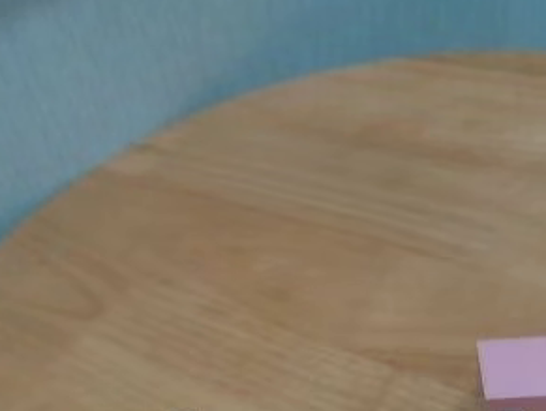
Q1. Compute the depth of pixel (x=218, y=98) in camera coordinates. Answer in a sentence.
A1. It's about 58.5 centimeters away.

Q2. Please report the distance between the lens and pixel (x=436, y=273). Tell me briefly.
A2. Estimated at 38.5 centimeters.

Q3. How far does pixel (x=271, y=126) lie from the point of view of this shot? Answer in a sentence.
A3. Its depth is about 52.8 centimeters.

Q4. Distance between pixel (x=15, y=164) and pixel (x=357, y=304) please
Tell me briefly.
A4. Looks like 25.1 centimeters.

Q5. I want the depth gap: how far behind pixel (x=428, y=259) is pixel (x=218, y=134)? Tell me briefly.
A5. Approximately 13.9 centimeters.

Q6. What's the spatial distance between pixel (x=218, y=98) and pixel (x=218, y=134)? Tell me briefly.
A6. roughly 6.2 centimeters

Q7. I want to know how far pixel (x=15, y=164) is from the camera. Answer in a sentence.
A7. It's roughly 48.9 centimeters from the lens.

Q8. From where this photo was taken, how far away is pixel (x=357, y=304)? Tell me briefly.
A8. Somewhere near 37.9 centimeters.

